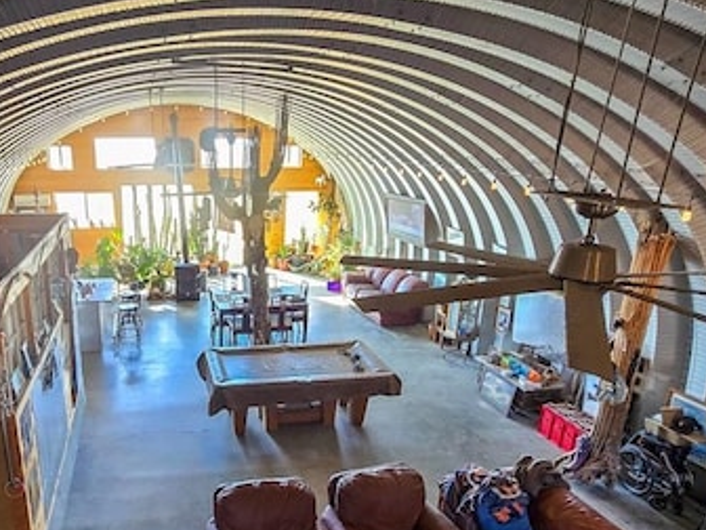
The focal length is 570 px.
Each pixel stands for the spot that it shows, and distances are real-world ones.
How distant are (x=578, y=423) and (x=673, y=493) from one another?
48.3 inches

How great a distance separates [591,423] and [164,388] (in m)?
5.78

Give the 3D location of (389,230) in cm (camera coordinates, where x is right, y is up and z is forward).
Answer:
(68, 74, 1329)

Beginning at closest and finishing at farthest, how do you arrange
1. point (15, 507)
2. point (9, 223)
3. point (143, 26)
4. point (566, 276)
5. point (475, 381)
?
point (566, 276) < point (15, 507) < point (143, 26) < point (9, 223) < point (475, 381)

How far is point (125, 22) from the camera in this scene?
4.56m

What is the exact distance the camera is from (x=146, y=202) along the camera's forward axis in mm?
17425

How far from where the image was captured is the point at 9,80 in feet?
17.2

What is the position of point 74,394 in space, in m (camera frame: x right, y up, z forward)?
(-3.77, -1.75, 7.07)

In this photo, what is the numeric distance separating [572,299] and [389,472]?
9.81 feet

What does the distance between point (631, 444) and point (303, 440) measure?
3.63 meters

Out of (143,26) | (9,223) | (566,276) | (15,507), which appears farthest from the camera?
(9,223)

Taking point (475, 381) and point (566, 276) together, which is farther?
point (475, 381)

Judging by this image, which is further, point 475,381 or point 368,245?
point 368,245

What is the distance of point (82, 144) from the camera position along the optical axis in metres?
16.3

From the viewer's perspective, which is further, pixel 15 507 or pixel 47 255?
pixel 47 255

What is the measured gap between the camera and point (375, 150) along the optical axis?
12673mm

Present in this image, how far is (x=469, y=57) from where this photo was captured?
19.6 feet

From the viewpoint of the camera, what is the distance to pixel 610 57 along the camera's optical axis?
513 cm

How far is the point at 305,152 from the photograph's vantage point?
18854 millimetres

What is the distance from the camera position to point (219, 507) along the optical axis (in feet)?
13.9

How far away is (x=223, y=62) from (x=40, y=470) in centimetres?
591

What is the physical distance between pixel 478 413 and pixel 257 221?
4161mm

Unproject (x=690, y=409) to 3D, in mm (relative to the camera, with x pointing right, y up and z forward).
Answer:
(3438, -1560, 6901)
